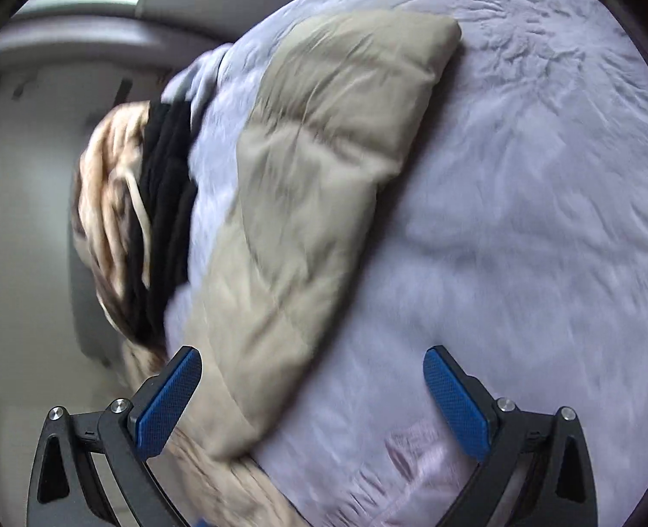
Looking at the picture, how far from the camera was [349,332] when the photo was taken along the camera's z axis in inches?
5.59

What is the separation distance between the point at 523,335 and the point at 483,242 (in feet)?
0.14

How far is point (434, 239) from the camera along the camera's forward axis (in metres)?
0.11

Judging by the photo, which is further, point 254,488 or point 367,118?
point 254,488

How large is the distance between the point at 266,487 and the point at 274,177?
265 mm

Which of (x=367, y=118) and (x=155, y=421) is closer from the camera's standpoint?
(x=155, y=421)

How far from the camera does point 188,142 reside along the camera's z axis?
1.144ft

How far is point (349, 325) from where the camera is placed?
0.14 metres

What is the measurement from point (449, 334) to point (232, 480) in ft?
0.86

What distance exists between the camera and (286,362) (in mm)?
151

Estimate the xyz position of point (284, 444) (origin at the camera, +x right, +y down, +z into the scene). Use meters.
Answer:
(-0.031, 0.146, 0.178)

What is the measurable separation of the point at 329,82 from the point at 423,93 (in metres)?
0.05

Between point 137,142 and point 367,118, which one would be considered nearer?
point 367,118

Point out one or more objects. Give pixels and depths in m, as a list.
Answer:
- bedspread (511,237): 0.086 m
- outstretched sleeve (318,186): 0.129 m

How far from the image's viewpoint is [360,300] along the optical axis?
137 millimetres

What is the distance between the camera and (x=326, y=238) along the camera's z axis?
129 millimetres

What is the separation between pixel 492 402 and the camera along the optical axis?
0.204 ft

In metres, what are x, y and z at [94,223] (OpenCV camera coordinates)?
(-0.444, -0.085, 0.369)
